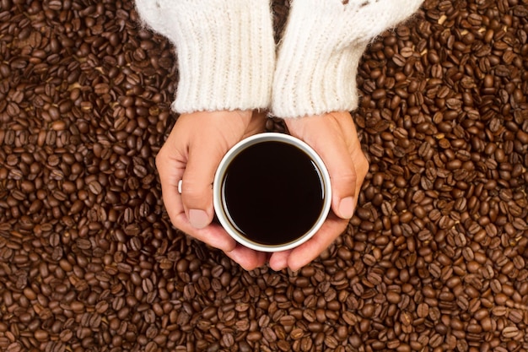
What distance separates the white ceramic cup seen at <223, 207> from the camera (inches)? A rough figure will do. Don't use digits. Twenty-three inches.
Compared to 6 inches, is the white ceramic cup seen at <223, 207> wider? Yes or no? No.
